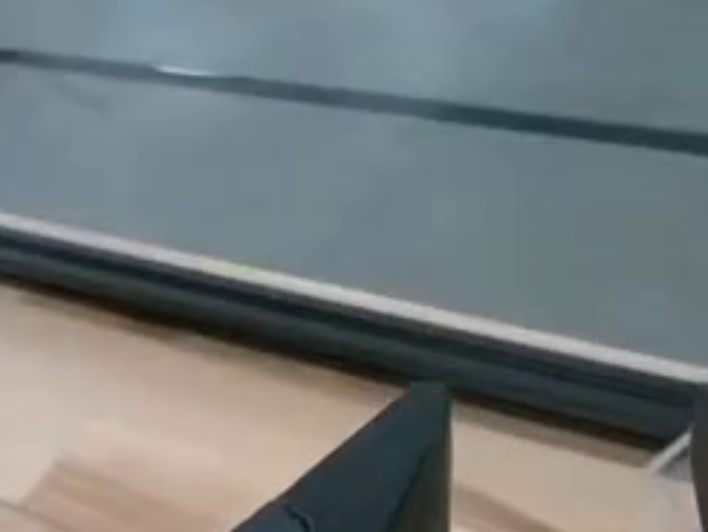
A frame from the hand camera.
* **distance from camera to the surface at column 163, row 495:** 0.35 m
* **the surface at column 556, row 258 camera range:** 1.66 m
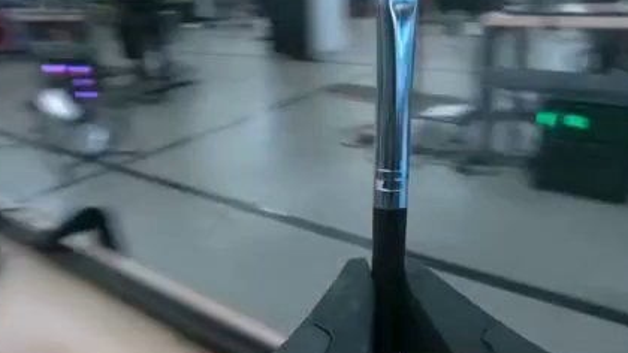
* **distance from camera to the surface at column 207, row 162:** 3.13 m
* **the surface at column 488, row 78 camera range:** 2.75 m
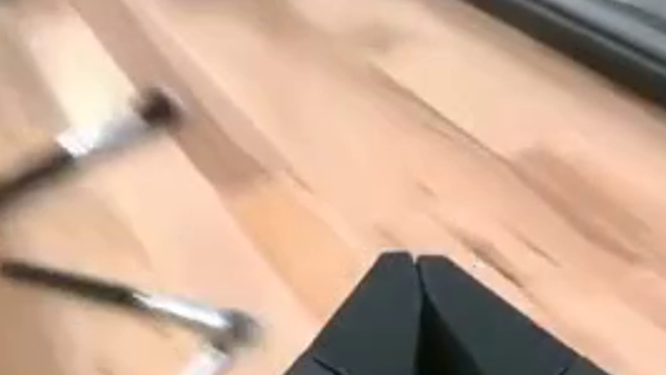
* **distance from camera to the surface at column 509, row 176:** 0.40 m
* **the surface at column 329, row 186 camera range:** 0.40 m
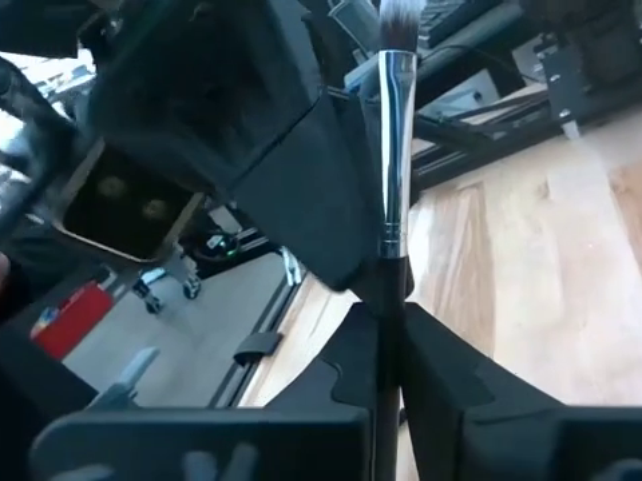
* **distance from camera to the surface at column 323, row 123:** 0.09 m
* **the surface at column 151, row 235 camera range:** 0.17 m
